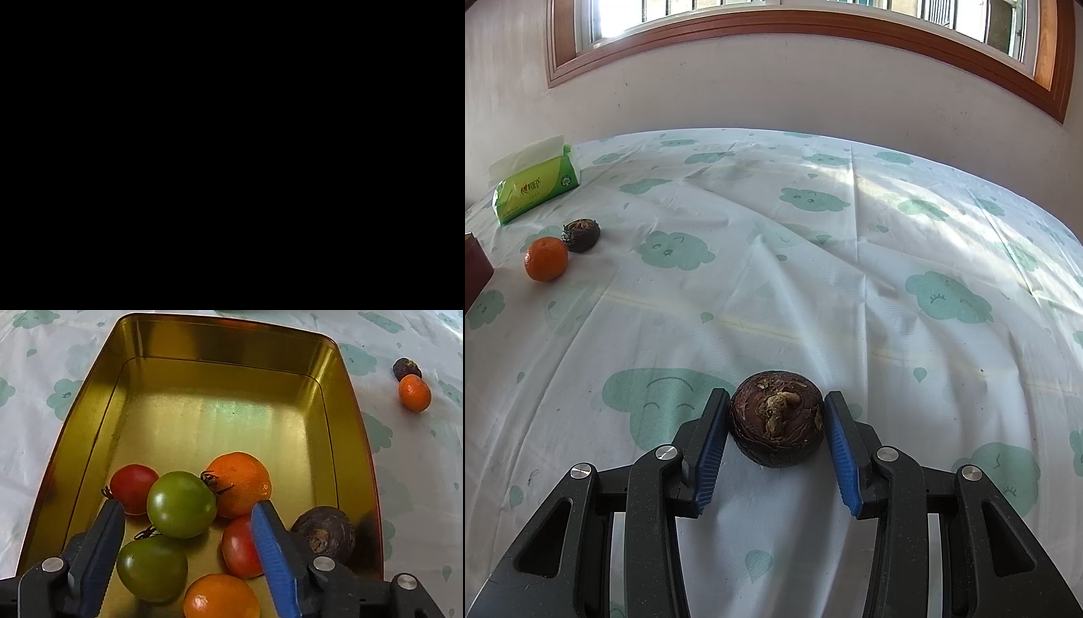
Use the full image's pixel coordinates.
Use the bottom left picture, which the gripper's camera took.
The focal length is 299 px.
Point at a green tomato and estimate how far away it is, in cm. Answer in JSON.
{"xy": [181, 504], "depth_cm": 14.1}
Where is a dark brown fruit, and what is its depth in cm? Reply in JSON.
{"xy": [324, 532], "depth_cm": 14.5}
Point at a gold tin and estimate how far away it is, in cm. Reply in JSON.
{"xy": [224, 343], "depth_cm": 23.6}
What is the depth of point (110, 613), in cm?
14.5
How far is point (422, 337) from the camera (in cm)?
31.2
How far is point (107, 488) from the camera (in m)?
0.172
